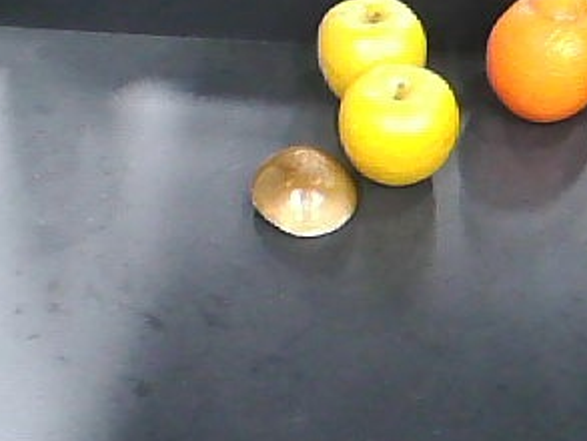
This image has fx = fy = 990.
(1) Along the viewing direction, how far away is the spot at <153, 241>?
(1) 5.7 inches (2) 25.5 inches (3) 12.1 inches (4) 2.7 inches
Solution: 2
(2) Check which of the spot at <513, 127> and the spot at <519, 331> is farther from the camera.
(1) the spot at <519, 331> (2) the spot at <513, 127>
Solution: 2
(3) depth of the spot at <193, 377>
(1) 10.1 inches (2) 22.5 inches (3) 15.1 inches
Solution: 2
(4) If you measured straight from the spot at <153, 241> to the spot at <513, 127> with a ruler, what would you get?
(1) 6.3 inches (2) 18.5 inches (3) 31.5 inches (4) 10.8 inches
Solution: 4
(5) I want to know how far the spot at <491, 135> is from the camera.
(1) 93.8 inches (2) 28.3 inches (3) 170.9 inches (4) 51.5 inches
Solution: 2
(6) Compute the depth of the spot at <445, 339> in camera coordinates.
(1) 4.9 inches (2) 10.6 inches (3) 23.1 inches (4) 2.3 inches
Solution: 3
(7) What's the depth of the spot at <245, 57> in this frame?
(1) 170.6 inches (2) 96.6 inches (3) 54.7 inches (4) 30.9 inches
Solution: 4
